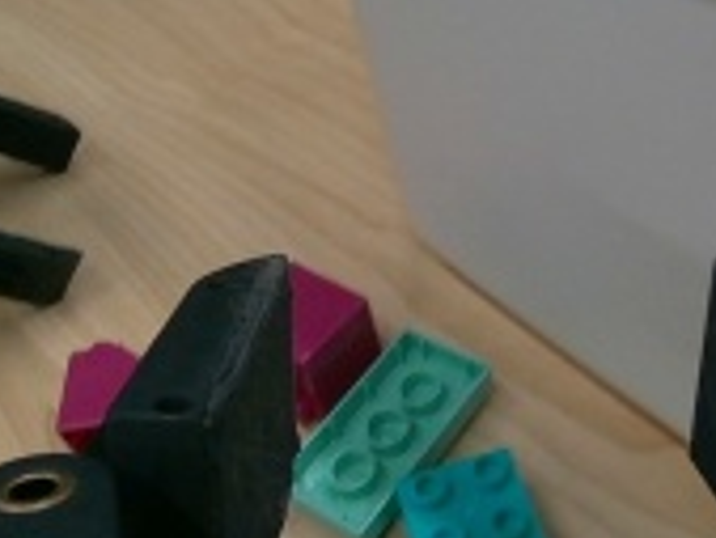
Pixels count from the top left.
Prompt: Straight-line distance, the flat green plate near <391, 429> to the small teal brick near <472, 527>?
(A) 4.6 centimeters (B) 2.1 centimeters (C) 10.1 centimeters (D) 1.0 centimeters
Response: A

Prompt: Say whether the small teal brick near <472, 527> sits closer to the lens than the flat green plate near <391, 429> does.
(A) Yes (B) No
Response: A

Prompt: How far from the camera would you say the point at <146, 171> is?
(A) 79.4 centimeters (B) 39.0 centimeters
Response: B

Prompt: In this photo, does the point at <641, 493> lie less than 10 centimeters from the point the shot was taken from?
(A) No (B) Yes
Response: A

